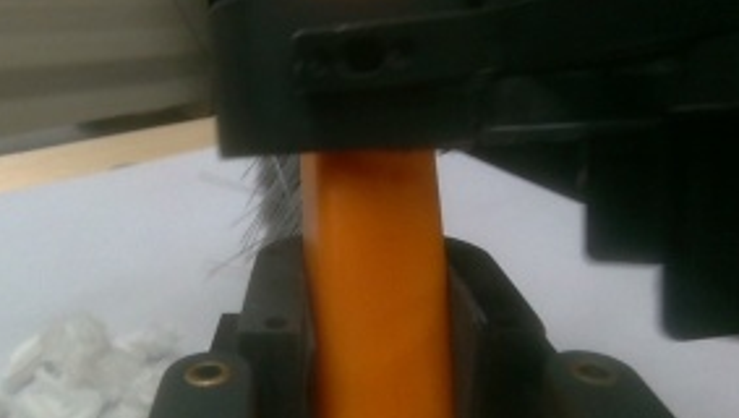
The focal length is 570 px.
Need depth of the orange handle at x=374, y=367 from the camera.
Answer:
8.3 cm
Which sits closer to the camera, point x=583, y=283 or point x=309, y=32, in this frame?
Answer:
point x=309, y=32
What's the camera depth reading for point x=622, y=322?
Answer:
33.7 cm
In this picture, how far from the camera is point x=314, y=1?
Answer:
7.2 cm
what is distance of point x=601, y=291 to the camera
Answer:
36.5 cm
